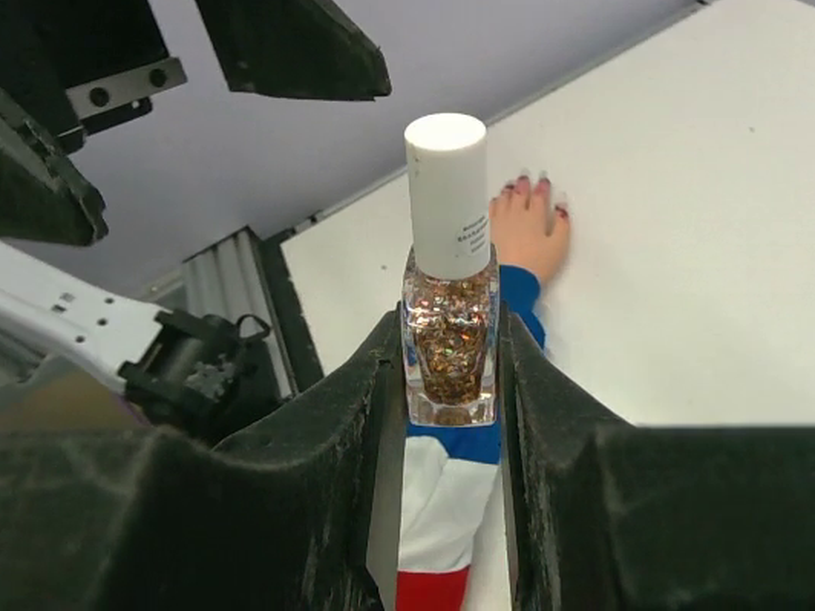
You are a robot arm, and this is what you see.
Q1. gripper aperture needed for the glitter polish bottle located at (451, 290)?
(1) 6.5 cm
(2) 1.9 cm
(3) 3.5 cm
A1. 2

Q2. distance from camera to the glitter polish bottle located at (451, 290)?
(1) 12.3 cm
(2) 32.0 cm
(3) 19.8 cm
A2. 1

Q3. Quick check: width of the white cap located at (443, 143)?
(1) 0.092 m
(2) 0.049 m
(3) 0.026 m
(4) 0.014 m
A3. 4

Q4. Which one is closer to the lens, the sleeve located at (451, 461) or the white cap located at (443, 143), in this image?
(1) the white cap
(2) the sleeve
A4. 1

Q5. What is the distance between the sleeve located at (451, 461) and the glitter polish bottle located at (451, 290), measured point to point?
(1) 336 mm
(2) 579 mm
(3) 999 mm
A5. 1

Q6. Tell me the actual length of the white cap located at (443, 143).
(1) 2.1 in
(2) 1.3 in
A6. 2

